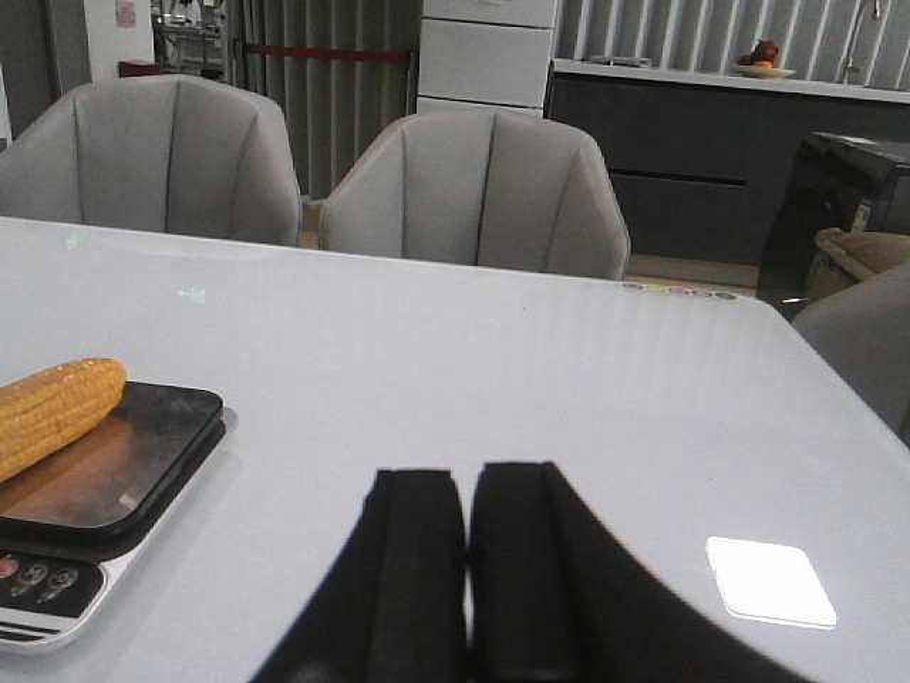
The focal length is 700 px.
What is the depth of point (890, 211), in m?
1.57
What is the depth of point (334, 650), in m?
0.07
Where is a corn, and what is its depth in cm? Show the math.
Pixel: (51, 406)
Edge pixels: (34, 375), (72, 441)
Span in pixels = √((72 - 34)² + (441 - 375)²) = 76 px
Actual span ≈ 4.1 cm
Distance = focal length × actual span / span in pixels = 700 × 4.1 / 76 = 37.8 cm
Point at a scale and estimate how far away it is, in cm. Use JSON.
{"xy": [87, 508], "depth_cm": 34.7}
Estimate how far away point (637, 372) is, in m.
0.63
